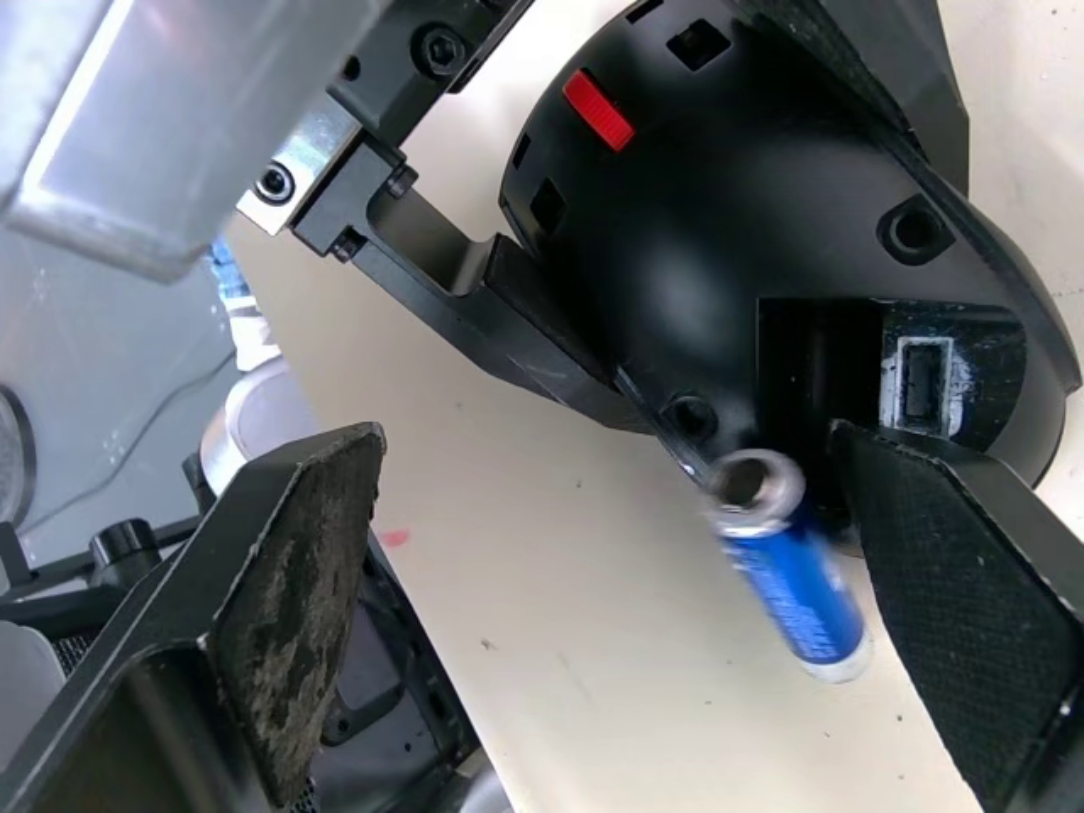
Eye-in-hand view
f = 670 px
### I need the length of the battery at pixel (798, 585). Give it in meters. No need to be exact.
0.04 m

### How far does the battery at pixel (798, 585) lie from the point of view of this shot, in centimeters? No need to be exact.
10 cm

